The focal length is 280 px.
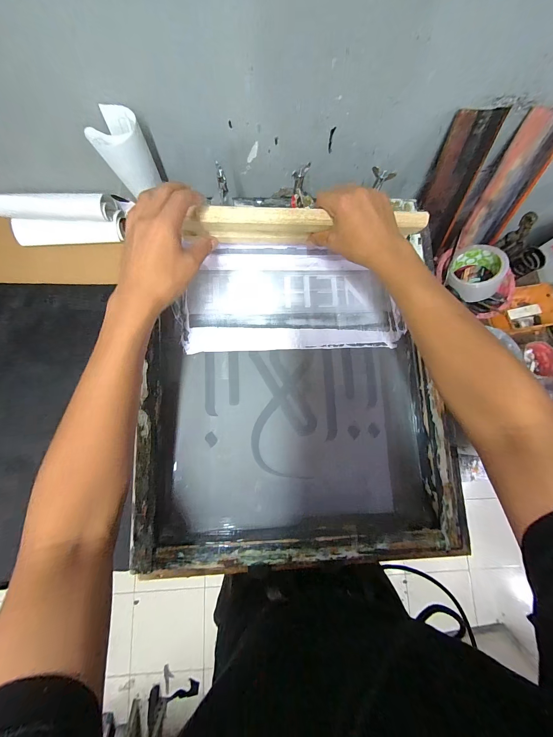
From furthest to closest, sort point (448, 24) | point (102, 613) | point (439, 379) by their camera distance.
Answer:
point (448, 24)
point (439, 379)
point (102, 613)

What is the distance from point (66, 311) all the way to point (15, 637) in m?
0.60

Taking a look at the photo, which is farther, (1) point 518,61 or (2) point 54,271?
(2) point 54,271

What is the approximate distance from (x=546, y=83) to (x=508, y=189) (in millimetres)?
154

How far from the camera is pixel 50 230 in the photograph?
25.01 inches

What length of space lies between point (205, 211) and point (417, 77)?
1.268 feet

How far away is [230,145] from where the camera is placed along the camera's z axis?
1.689ft

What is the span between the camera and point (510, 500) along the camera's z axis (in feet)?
0.75

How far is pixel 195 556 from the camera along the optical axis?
36.8 centimetres

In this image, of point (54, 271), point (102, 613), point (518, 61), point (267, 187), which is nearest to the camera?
point (102, 613)

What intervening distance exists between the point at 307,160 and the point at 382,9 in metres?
0.21

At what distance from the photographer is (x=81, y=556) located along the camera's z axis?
0.765 feet

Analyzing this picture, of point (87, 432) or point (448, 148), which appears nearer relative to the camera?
point (87, 432)

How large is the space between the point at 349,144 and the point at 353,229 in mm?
296

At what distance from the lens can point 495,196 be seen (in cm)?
55.4

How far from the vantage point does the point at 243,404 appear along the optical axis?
0.44 metres

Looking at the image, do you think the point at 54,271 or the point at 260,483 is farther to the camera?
the point at 54,271

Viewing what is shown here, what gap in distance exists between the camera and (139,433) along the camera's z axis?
38.6cm

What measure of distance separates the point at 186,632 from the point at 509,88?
6.517ft

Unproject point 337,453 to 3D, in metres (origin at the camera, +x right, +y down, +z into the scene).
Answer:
(0.096, 0.133, 0.433)

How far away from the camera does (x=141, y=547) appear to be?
0.36 meters

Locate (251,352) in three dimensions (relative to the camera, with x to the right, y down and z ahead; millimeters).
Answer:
(-41, -26, 453)

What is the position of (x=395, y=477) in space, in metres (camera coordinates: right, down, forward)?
(0.187, 0.170, 0.431)
